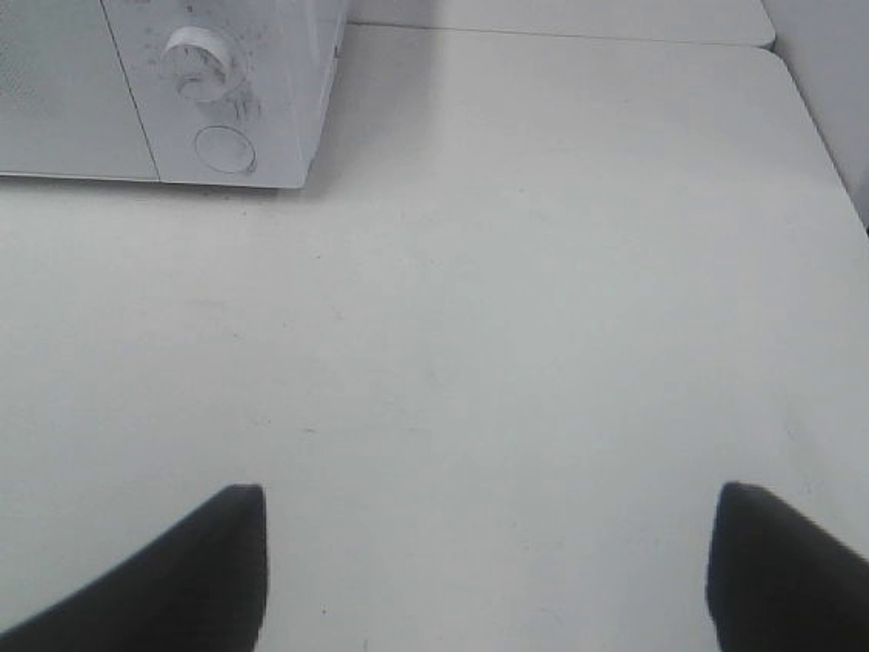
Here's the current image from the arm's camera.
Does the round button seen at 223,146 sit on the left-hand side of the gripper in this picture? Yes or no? Yes.
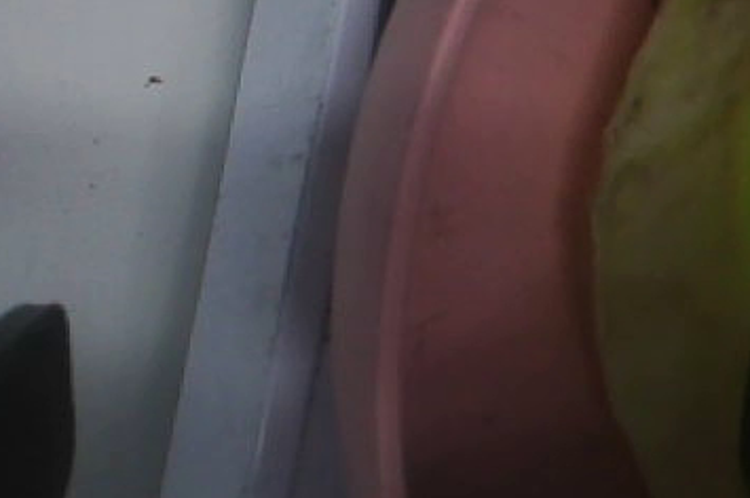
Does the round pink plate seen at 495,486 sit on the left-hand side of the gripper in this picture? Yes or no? No.
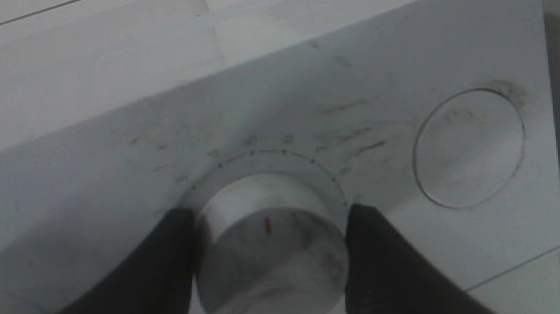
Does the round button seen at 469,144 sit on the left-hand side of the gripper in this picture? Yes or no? No.
